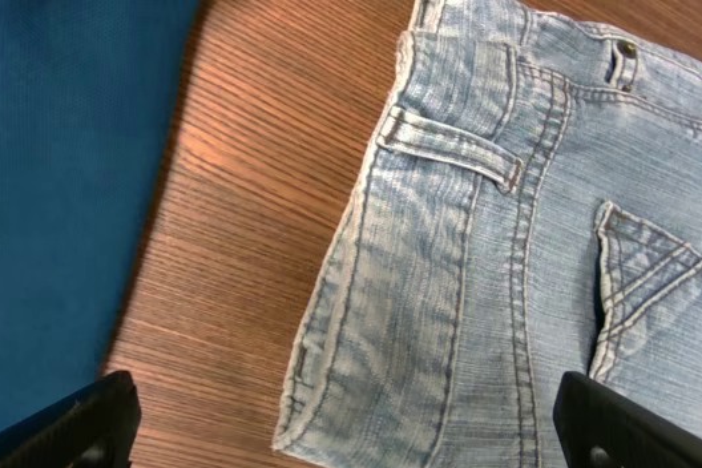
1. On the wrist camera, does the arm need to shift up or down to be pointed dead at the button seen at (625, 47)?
up
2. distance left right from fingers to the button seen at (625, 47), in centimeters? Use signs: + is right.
12.0
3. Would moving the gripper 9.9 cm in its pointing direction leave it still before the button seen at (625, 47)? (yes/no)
yes
